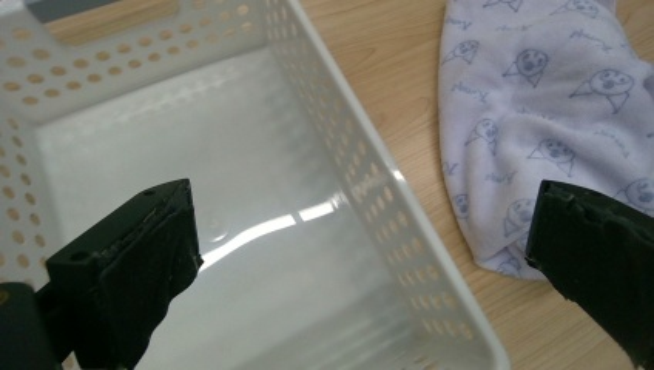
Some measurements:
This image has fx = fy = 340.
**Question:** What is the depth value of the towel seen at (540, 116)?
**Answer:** approx. 229 millimetres

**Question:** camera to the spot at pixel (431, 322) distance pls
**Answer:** approx. 194 millimetres

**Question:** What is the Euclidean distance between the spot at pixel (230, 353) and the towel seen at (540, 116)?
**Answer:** approx. 259 millimetres

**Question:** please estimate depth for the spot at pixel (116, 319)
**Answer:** approx. 60 millimetres

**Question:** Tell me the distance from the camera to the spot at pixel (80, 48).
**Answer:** approx. 219 millimetres

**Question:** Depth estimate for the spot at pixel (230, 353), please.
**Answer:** approx. 209 millimetres

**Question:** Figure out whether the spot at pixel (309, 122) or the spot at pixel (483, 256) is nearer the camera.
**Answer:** the spot at pixel (483, 256)

